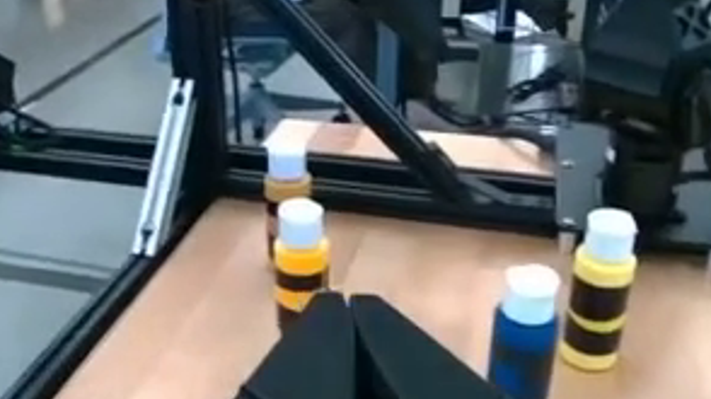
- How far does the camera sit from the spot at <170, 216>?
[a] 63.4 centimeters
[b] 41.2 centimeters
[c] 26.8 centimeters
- a
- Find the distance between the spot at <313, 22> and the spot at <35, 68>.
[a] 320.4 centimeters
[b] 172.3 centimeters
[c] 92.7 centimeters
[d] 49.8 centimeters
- a
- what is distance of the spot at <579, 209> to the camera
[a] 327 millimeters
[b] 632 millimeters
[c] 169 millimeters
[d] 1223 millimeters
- b
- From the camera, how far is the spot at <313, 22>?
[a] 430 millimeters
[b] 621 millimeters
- b
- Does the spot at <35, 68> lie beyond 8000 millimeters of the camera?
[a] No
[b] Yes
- a
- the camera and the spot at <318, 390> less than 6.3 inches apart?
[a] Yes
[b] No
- a
